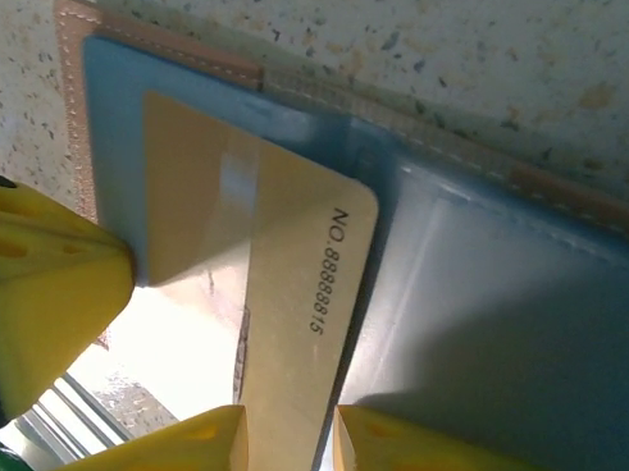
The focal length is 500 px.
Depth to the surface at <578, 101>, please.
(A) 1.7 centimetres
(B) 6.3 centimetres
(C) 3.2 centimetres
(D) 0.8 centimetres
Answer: (B) 6.3 centimetres
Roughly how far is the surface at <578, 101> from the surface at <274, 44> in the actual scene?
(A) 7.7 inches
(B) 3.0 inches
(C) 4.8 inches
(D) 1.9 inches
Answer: (D) 1.9 inches
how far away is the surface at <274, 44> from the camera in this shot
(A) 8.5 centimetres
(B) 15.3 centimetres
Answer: (A) 8.5 centimetres
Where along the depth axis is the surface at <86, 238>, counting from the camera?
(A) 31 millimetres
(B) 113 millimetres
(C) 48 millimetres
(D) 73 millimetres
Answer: (B) 113 millimetres
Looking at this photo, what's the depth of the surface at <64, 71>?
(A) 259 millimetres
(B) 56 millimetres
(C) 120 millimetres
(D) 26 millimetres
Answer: (C) 120 millimetres
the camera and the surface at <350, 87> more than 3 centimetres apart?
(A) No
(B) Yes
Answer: (B) Yes
